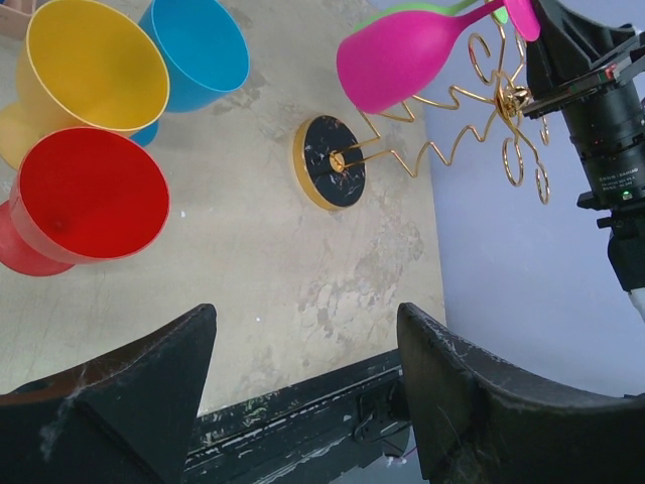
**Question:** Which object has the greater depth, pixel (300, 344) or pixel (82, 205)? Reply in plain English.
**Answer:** Pixel (300, 344), by depth.

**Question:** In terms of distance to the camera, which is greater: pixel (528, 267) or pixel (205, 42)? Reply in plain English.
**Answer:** Pixel (528, 267), by depth.

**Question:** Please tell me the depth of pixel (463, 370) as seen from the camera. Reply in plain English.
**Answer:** 8.4cm.

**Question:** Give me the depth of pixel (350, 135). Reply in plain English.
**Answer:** Around 67.2cm.

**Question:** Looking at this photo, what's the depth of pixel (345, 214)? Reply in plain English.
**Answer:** Close to 67.0cm.

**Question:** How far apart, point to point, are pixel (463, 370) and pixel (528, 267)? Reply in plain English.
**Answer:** I'd say 82.3cm.

